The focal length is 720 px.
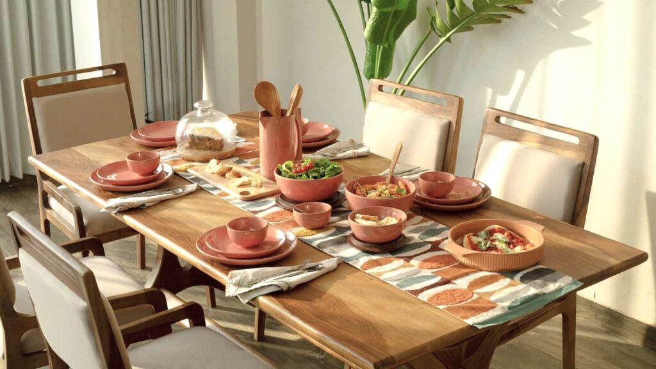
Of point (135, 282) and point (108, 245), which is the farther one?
point (108, 245)

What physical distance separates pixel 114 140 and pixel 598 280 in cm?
178

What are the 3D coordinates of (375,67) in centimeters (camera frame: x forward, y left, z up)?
(348, -23, 56)

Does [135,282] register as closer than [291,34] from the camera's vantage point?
Yes

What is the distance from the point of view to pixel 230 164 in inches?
93.4

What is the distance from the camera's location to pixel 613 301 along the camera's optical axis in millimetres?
2902

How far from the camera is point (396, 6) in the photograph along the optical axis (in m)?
3.28

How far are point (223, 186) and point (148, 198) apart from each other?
235 mm

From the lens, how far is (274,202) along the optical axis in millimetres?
2037

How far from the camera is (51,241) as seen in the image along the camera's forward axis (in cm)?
142

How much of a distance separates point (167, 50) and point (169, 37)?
0.28ft

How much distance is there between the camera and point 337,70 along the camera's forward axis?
4141 mm

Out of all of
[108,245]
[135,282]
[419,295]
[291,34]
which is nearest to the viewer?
[419,295]

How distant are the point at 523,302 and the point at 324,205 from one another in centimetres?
60

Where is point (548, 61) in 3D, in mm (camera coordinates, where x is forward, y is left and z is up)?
(2988, -907, 508)

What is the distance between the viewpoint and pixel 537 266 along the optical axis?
1.63 meters

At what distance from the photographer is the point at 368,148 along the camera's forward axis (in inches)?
98.3

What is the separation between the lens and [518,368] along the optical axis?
259cm

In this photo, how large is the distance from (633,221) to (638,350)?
0.48 meters

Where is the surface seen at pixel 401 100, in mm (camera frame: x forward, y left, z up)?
(2744, -280, 316)

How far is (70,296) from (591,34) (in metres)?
2.22

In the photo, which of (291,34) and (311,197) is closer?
(311,197)

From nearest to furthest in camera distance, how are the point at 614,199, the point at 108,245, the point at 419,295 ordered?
the point at 419,295 < the point at 614,199 < the point at 108,245
